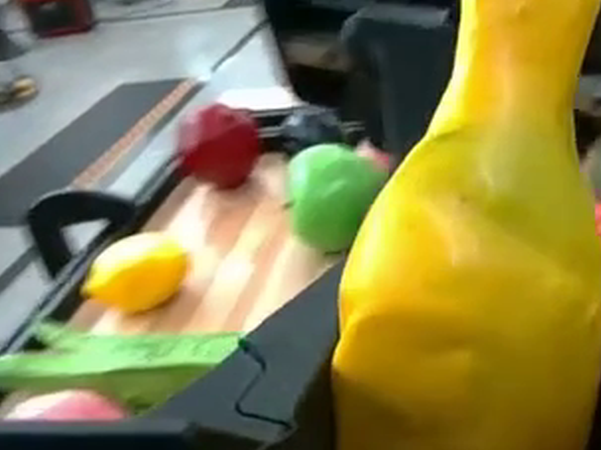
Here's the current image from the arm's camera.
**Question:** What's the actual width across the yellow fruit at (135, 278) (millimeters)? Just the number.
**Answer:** 59

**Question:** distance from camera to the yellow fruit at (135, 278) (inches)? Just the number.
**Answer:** 17.6

